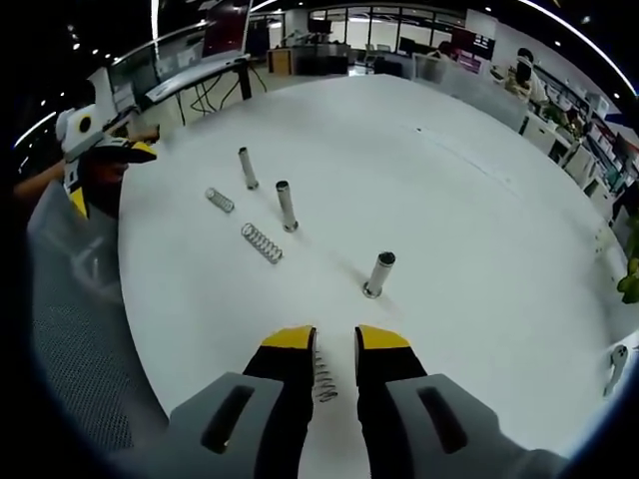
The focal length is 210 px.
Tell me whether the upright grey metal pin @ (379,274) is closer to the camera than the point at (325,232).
yes
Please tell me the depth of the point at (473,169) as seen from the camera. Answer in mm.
309 mm
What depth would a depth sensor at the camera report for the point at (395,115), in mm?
431 mm
